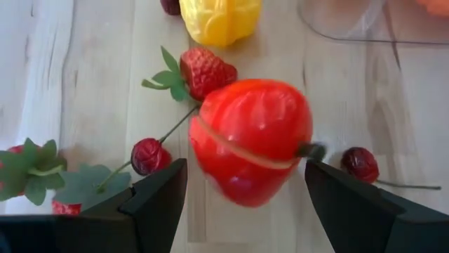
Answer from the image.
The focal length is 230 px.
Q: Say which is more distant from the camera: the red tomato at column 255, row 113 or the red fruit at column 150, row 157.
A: the red fruit
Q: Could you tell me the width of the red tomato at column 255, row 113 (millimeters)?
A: 49 mm
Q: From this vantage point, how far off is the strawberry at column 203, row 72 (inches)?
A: 5.1 in
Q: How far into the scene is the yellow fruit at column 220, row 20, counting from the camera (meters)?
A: 0.123 m
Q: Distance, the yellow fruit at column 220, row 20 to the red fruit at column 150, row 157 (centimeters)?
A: 8.6 cm
